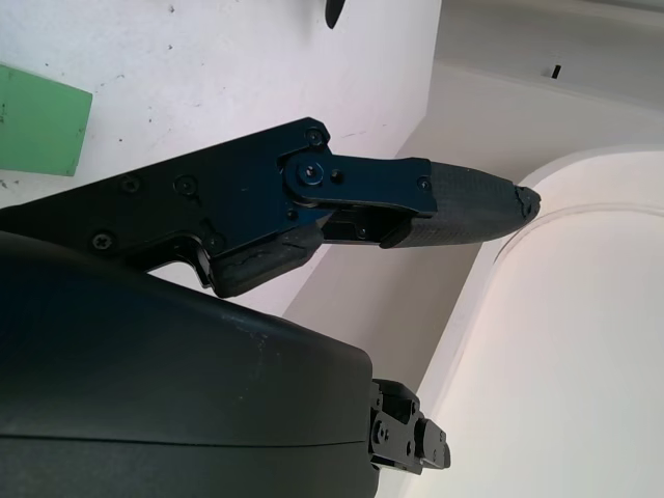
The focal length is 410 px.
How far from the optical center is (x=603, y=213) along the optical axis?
3.665 feet

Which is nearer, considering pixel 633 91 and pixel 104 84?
pixel 104 84

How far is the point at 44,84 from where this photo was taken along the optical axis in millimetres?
206

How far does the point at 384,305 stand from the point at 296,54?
74.0 cm

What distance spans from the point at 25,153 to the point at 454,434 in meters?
0.87

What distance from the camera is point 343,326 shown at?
1.05 metres

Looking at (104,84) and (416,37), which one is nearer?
(104,84)

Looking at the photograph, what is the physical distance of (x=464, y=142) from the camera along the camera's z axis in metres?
1.31

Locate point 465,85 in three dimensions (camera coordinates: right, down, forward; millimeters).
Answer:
(450, -594, 1463)

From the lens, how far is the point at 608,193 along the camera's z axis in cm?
108.1

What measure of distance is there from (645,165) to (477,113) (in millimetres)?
551

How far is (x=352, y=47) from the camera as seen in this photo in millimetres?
563

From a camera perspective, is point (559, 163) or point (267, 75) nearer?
point (267, 75)

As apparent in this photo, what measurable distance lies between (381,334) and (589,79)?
4.104ft

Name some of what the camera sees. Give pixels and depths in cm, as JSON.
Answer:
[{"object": "green block", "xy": [39, 121], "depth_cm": 21.2}]

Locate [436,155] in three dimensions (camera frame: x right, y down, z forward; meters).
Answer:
(0.303, -0.302, 1.293)

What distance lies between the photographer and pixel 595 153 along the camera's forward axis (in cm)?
99.5

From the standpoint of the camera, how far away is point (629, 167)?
0.99 m
